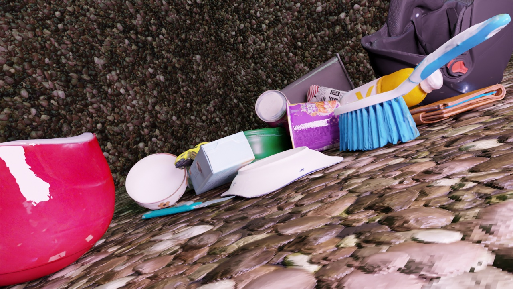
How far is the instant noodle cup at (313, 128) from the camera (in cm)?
68.8
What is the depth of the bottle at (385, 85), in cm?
65.0
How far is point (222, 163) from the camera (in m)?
0.616
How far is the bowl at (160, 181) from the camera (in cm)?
70.0
